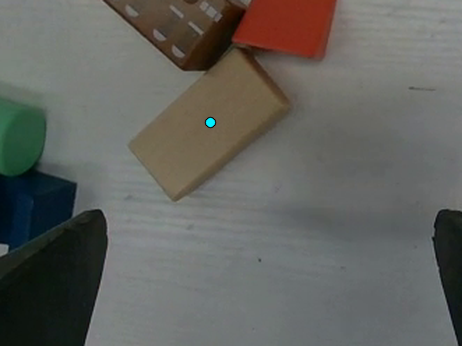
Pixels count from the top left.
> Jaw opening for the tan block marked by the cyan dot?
0.031 m
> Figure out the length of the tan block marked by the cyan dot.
0.061 m
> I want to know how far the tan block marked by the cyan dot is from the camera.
0.206 m
